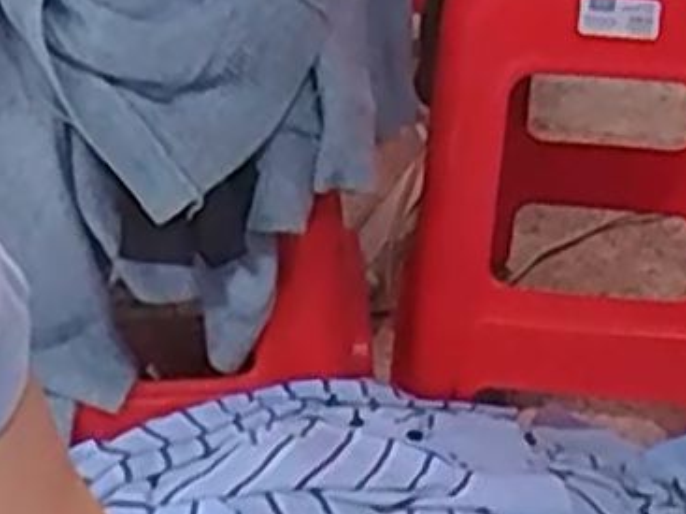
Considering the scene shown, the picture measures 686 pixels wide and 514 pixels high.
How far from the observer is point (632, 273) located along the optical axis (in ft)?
5.193

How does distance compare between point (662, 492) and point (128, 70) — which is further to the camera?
point (662, 492)

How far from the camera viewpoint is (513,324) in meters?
1.187

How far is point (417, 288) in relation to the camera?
49.93 inches

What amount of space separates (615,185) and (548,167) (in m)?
0.087

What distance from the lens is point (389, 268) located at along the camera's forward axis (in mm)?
1402

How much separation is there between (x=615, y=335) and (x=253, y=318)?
1.081 feet

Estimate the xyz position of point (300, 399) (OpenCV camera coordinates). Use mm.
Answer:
(-34, 116, 1072)

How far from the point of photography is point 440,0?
1.173 meters

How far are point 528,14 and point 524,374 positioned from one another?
339 millimetres

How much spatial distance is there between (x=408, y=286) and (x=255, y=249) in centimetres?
29.1

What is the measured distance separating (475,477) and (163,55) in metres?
0.401

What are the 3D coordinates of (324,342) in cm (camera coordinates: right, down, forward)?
(-1.6, 7.6, 115.4)

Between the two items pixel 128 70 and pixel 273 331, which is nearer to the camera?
pixel 128 70

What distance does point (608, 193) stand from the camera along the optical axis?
1460 mm

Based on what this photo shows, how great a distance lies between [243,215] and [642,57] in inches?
14.49

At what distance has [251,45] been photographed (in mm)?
937

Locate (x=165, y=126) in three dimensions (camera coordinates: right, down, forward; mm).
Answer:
(-124, -93, 918)

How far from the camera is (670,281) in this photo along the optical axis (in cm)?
155.4

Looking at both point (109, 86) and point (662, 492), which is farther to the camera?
point (662, 492)

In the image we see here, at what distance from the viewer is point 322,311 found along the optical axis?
114.8cm
